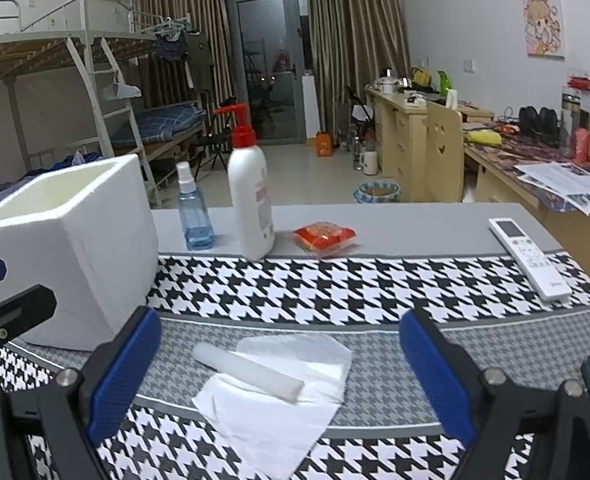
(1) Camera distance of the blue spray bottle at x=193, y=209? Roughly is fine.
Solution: 428 millimeters
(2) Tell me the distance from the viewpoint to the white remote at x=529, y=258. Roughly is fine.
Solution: 329 millimeters
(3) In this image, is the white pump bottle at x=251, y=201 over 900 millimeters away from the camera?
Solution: no
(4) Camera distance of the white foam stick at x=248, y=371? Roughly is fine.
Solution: 254 millimeters
